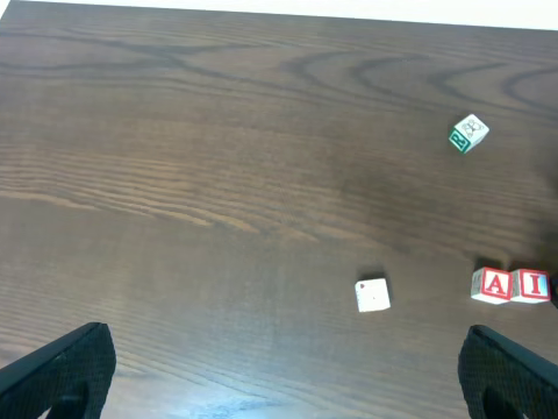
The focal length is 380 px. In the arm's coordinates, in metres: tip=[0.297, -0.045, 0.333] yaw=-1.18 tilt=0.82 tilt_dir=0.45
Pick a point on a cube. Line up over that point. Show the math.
Cube: at (491, 281)
Going straight down, the gripper lands at: (301, 350)
Offset right in the picture ~ 0.199 m
Offset up in the picture ~ 0.069 m
Picture right, in the arm's axes = (cos(yaw), sin(yaw)) = (cos(-1.18), sin(-1.18)) = (0.381, -0.925)
Picture up, in the arm's axes = (-sin(yaw), cos(yaw)) = (0.925, 0.381)
Move = offset right * picture right + offset up * picture up = 0.199 * (0.381, -0.925) + 0.069 * (0.925, 0.381) = (0.140, -0.158) m
Goal = tip + move = (0.297, -0.045) + (0.140, -0.158) = (0.437, -0.203) m
Distance to move = sqrt(0.140**2 + (-0.158)**2) = 0.211 m
Lined up already (within 0.02 m)? 0.211 >= 0.02, so no
